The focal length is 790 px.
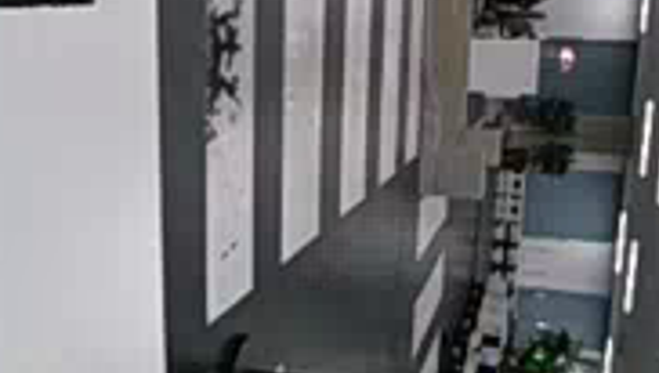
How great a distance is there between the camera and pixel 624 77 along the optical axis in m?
12.008

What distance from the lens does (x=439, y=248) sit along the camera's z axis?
8.338 m

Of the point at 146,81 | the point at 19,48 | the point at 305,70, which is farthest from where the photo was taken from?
the point at 305,70

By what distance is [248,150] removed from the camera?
2882 millimetres

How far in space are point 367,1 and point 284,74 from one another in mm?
1419

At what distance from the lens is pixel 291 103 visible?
10.768 ft

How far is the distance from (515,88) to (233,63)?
6.575 meters

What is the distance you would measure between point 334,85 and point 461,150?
129.96 inches

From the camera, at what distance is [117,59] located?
58.7cm

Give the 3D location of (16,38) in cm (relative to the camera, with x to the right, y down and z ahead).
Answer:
(-18.7, -8.9, 48.0)

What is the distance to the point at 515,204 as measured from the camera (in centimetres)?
1264.3

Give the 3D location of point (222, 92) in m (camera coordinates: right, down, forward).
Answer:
(-0.349, -0.312, 2.630)

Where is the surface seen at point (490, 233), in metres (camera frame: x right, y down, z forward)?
(2.657, 0.775, 12.792)

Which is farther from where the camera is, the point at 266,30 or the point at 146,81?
the point at 266,30

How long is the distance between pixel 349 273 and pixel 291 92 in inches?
60.61

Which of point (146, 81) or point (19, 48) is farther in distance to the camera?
point (146, 81)

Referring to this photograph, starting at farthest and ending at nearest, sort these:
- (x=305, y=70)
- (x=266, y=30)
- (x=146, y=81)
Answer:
(x=305, y=70)
(x=266, y=30)
(x=146, y=81)

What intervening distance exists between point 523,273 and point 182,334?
10862 mm

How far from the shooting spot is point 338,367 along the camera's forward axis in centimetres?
443.6

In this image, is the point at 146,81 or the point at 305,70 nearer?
the point at 146,81

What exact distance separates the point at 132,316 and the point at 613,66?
1244.4 cm

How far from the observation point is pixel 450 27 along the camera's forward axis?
715.6cm

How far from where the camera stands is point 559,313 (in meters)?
12.490
